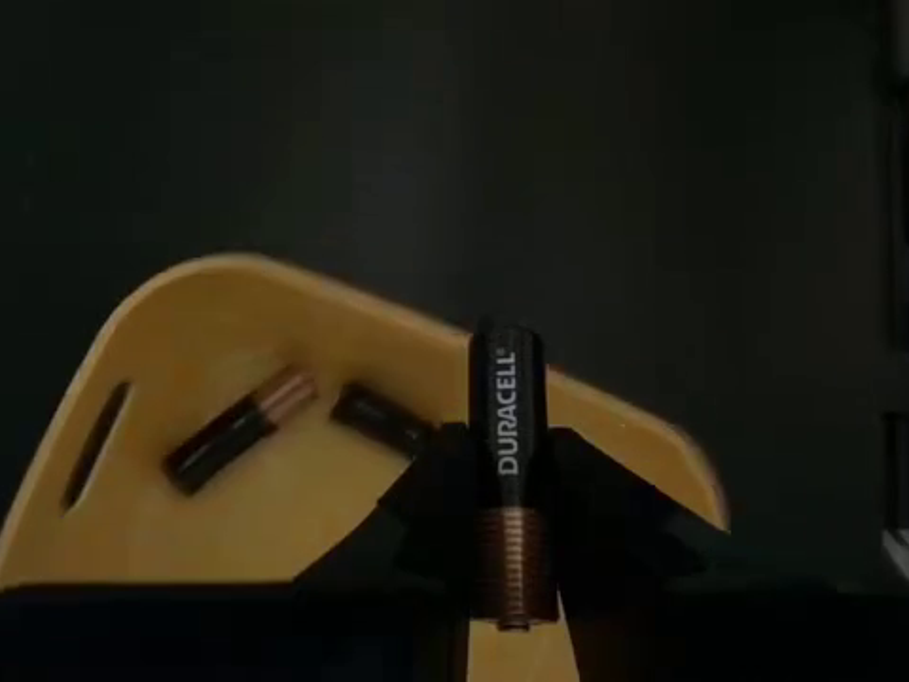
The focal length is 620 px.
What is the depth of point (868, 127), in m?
0.263
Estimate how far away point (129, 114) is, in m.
0.198
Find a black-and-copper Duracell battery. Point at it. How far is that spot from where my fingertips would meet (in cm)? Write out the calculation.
Where the fingertips would meet: at (503, 453), depth ≈ 11.0 cm
Black-and-copper Duracell battery: at (508, 404), depth ≈ 9.5 cm
Forward = object depth − fingertip depth = 9.5 − 11.0 = -1.5 cm
Right of the fingertips ≈ -0.1 cm
Down from the fingertips ≈ -1.0 cm
Straight-line distance = √(forward² + right² + down²) = √((-1.5)² + (-0.1)² + (-1.0)²) = 1.8 cm
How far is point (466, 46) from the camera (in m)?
0.226
